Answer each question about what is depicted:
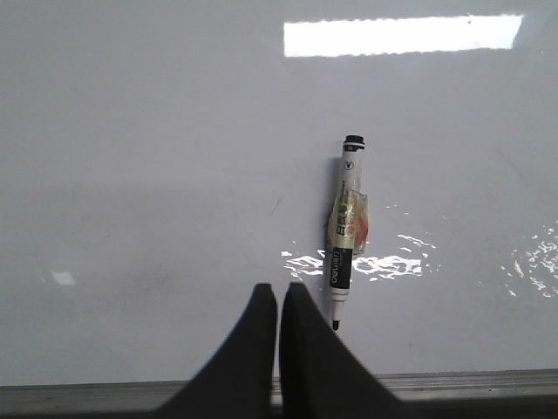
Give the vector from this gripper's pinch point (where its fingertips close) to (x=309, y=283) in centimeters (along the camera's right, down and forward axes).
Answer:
(2.2, 3.5, 20.3)

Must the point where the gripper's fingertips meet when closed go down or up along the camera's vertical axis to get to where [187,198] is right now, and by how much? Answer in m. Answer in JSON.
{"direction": "up", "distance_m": 0.028}

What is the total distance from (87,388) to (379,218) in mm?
241

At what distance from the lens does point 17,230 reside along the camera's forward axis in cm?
31.1

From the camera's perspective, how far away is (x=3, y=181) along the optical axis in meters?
0.315

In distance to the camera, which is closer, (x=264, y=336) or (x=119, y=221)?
(x=264, y=336)

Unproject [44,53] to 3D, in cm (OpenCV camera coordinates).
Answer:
(-17.6, -10.4, 32.6)

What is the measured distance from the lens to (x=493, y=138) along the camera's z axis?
0.337 meters

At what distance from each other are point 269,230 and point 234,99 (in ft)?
0.341

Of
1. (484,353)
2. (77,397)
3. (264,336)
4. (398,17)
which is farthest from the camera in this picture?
(398,17)

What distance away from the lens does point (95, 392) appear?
0.301 meters

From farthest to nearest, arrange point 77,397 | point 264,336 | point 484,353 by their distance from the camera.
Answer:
point 484,353
point 77,397
point 264,336

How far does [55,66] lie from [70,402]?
24.1 centimetres

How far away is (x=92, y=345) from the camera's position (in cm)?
30.6

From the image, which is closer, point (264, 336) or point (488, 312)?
point (264, 336)

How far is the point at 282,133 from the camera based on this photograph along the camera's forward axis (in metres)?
0.329

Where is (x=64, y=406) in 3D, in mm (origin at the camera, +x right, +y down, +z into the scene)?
(-148, 147, 297)

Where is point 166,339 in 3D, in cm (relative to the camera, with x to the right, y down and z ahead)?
(-8.1, 10.5, 30.9)

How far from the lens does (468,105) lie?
1.110ft

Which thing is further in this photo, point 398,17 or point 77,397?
point 398,17

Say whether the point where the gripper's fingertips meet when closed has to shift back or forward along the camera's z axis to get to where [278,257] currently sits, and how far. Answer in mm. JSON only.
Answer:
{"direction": "forward", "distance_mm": 203}

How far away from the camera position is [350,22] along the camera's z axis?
0.340m

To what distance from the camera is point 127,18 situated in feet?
1.090

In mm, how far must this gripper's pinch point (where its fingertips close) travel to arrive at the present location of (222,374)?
45

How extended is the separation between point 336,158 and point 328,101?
0.147ft

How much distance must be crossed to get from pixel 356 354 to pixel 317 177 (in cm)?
13.3

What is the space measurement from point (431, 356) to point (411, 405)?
3.7 cm
